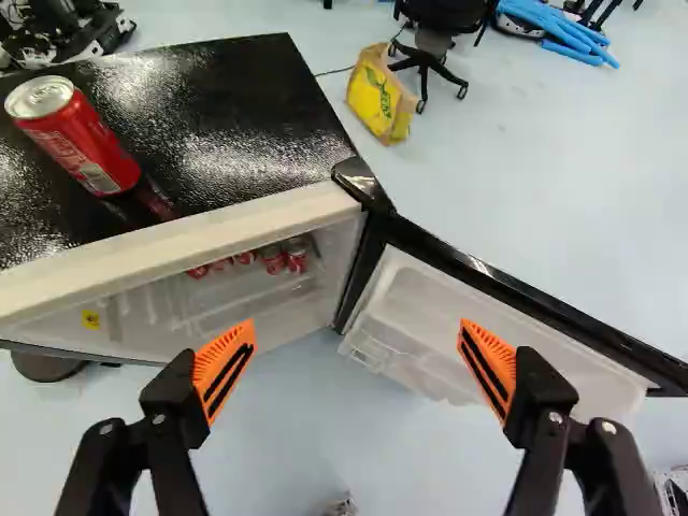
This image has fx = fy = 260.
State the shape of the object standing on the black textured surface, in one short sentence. It is a cylinder.
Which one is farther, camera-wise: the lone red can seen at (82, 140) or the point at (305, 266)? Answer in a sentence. For the lone red can seen at (82, 140) versus the point at (305, 266), the deeper object is the point at (305, 266).
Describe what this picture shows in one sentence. A two-fingered gripper with orange fingertips is in front of an open black mini fridge with a red can on top and more red cans inside, in a room with a pale floor.
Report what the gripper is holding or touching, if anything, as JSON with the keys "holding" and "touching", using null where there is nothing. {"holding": null, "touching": null}
